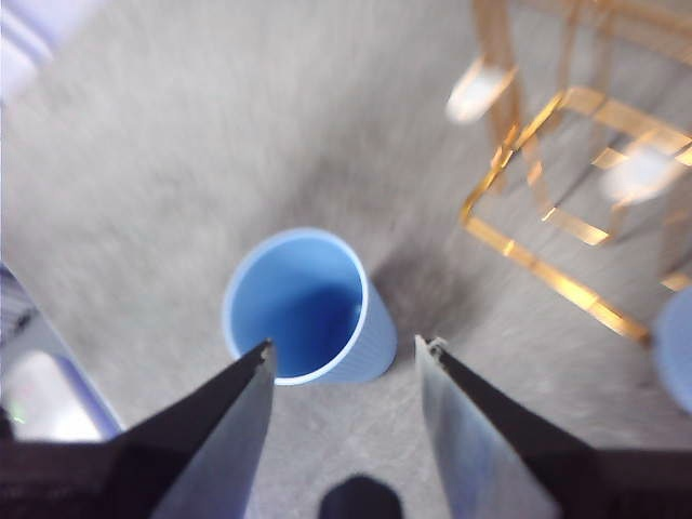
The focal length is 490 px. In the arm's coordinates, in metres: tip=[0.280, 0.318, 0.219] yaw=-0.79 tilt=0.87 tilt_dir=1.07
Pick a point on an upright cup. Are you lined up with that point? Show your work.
Upright cup: pixel (305, 306)
Spot straight below the gripper: (453, 433)
Offset right in the picture ~ -0.085 m
Offset up in the picture ~ 0.076 m
Picture right, in the arm's axes = (cos(yaw), sin(yaw)) = (cos(-0.79), sin(-0.79)) = (0.704, -0.710)
Picture up, in the arm's axes = (-sin(yaw), cos(yaw)) = (0.710, 0.704)
Move = offset right * picture right + offset up * picture up = -0.085 * (0.704, -0.710) + 0.076 * (0.710, 0.704) = (-0.006, 0.114) m
Goal = tip + move = (0.280, 0.318) + (-0.006, 0.114) = (0.274, 0.432) m
Length of the move = sqrt((-0.006)**2 + 0.114**2) = 0.114 m
Lined up (within 0.02 m)? 0.114 >= 0.02, so no
